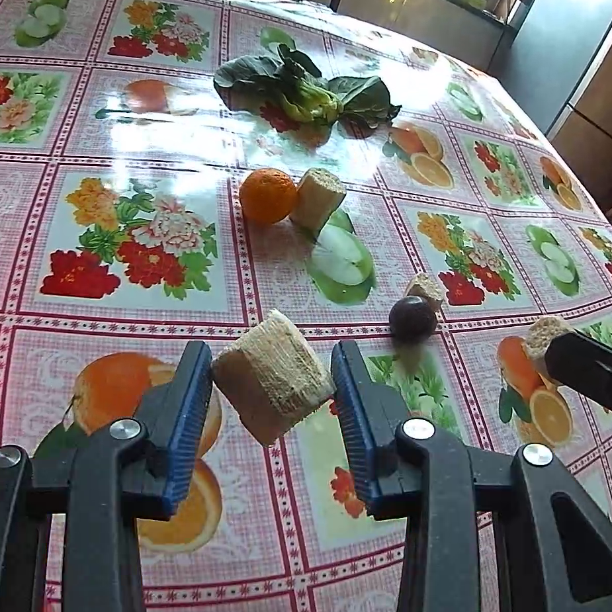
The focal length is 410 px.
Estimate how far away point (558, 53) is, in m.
1.170
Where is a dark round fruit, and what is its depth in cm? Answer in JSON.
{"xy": [411, 317], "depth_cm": 21.7}
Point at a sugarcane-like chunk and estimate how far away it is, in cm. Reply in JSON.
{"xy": [272, 386], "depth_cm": 10.3}
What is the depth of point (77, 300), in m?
0.187
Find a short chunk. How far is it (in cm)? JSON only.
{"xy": [425, 288], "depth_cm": 23.3}
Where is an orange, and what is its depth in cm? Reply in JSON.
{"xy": [268, 195], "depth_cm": 24.2}
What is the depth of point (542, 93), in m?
1.270
